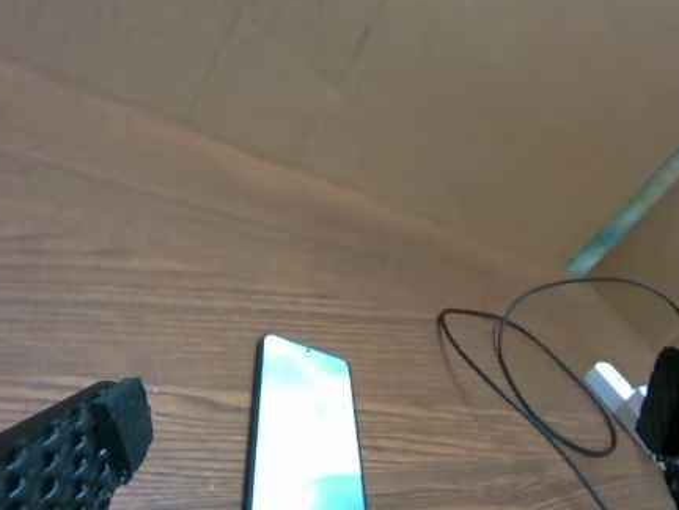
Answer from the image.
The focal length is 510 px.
1. How much must you move, and which ways, to put your fingers on the phone at 307,435?
4.5 cm left, 18.9 cm down and 16.3 cm forward, gripper frame.
